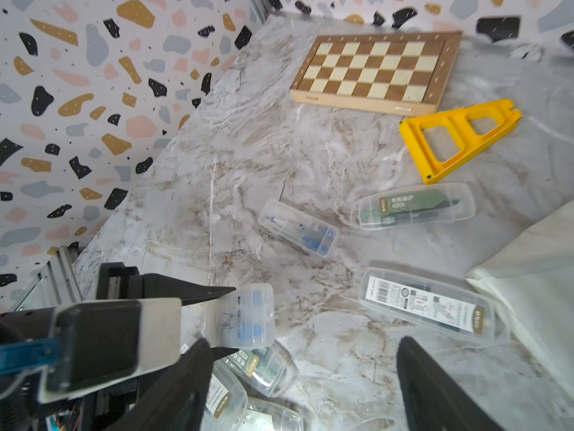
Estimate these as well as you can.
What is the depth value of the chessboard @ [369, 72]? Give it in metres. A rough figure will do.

~0.37 m

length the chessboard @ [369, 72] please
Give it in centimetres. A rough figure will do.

~24 cm

